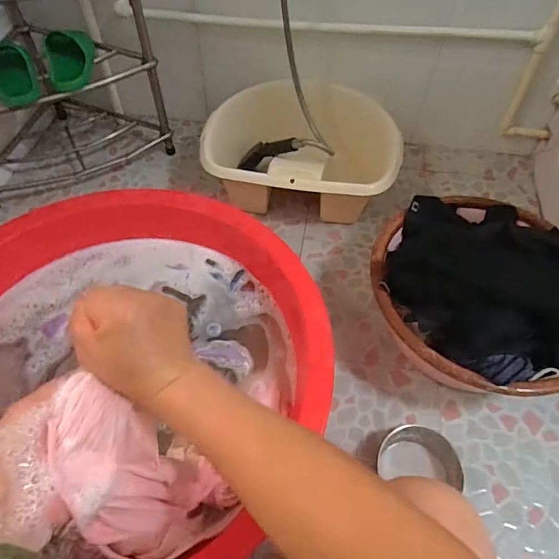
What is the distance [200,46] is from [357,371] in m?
0.87

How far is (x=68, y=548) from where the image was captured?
22.91 inches

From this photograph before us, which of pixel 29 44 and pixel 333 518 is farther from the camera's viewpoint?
pixel 29 44

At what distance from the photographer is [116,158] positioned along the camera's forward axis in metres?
1.13

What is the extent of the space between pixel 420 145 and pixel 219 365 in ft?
2.70

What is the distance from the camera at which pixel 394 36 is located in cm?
98.8

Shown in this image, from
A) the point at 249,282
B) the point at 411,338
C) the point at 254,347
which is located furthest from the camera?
the point at 249,282

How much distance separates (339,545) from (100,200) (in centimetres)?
78.1

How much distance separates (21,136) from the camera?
110.5 cm

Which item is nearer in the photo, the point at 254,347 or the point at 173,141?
the point at 254,347

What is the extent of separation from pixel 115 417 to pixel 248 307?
1.651ft

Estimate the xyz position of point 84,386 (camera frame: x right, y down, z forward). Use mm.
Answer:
(-137, 75, 301)

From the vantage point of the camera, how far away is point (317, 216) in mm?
1039

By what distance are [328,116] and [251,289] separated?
51.9 cm

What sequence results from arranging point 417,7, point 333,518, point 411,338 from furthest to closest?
point 417,7 > point 411,338 > point 333,518

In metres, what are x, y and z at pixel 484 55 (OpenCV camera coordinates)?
(0.463, -0.506, 0.968)

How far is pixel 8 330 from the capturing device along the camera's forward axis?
0.76 m

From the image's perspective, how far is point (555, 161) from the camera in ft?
3.37

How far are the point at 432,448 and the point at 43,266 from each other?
78.1cm

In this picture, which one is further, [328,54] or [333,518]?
[328,54]

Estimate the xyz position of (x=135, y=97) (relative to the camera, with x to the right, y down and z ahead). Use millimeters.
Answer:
(-394, -497, 1169)

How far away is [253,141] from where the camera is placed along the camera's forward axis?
105.5 centimetres

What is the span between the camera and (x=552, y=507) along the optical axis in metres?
0.70
